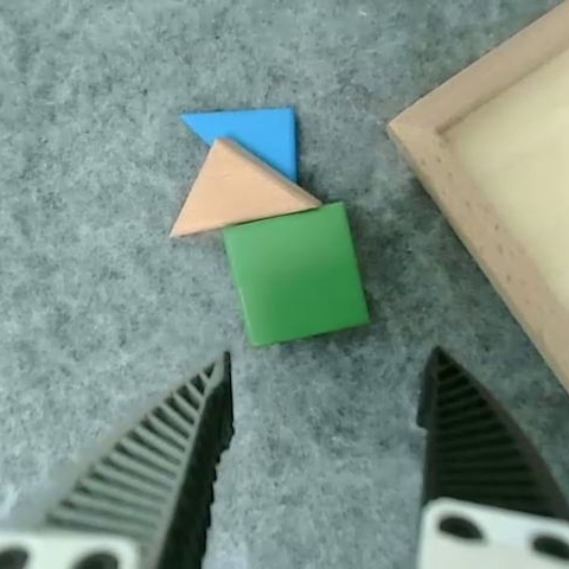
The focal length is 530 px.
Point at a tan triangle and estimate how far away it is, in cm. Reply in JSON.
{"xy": [236, 189], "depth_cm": 13.6}
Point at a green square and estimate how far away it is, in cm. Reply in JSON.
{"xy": [292, 261], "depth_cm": 13.6}
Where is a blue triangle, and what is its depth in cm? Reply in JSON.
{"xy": [264, 130], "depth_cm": 14.3}
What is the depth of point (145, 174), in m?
0.155
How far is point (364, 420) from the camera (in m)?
0.145
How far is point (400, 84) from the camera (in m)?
0.145
